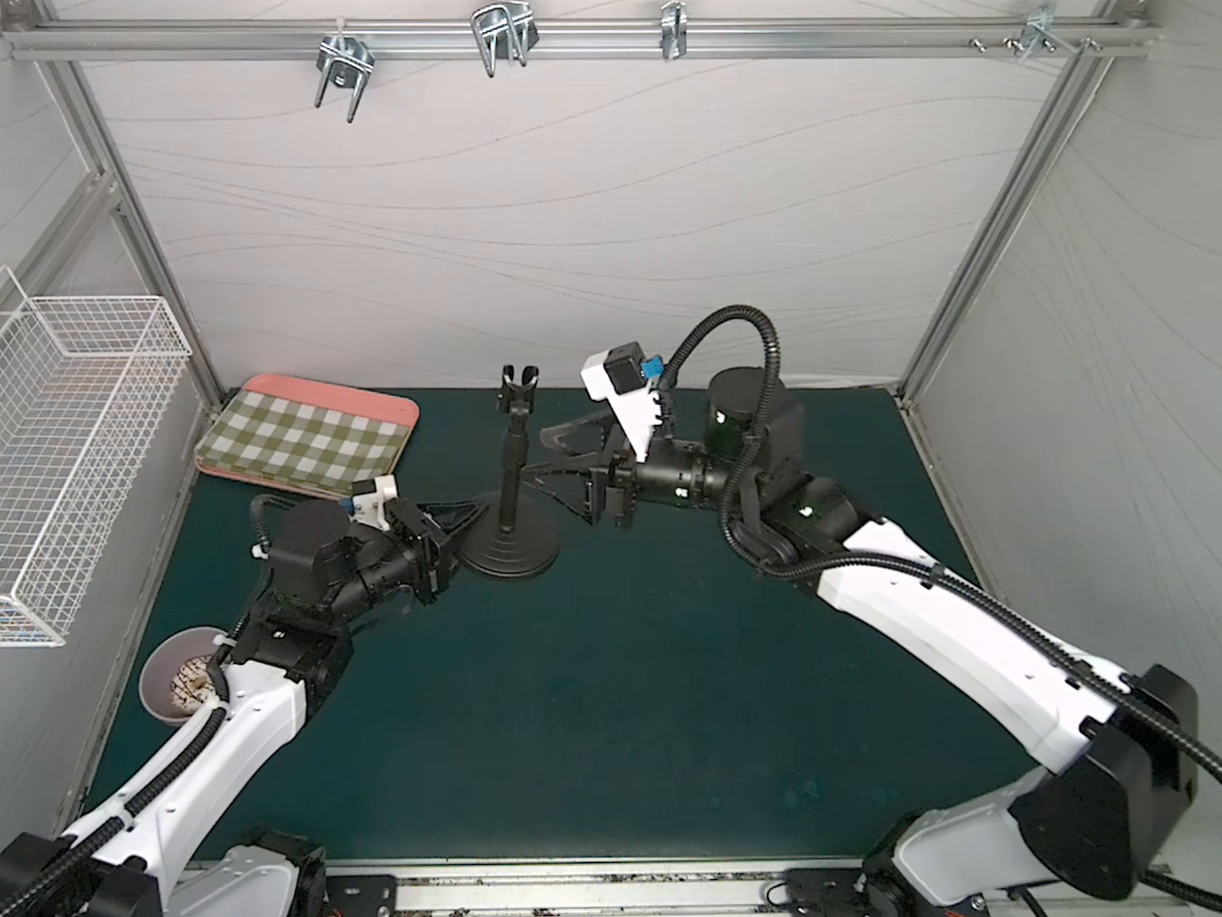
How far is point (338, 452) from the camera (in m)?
1.148
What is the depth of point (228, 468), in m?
1.127
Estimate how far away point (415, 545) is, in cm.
68.6
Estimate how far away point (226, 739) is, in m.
0.513
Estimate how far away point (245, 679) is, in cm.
56.6
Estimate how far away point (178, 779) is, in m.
0.474
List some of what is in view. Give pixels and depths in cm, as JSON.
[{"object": "black round stand base", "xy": [498, 555], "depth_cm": 72.4}]
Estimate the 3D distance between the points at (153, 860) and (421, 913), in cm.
42.9
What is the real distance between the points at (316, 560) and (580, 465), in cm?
22.8
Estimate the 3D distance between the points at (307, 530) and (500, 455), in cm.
18.0
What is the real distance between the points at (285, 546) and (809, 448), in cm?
87.6
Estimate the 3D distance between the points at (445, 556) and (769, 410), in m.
0.328
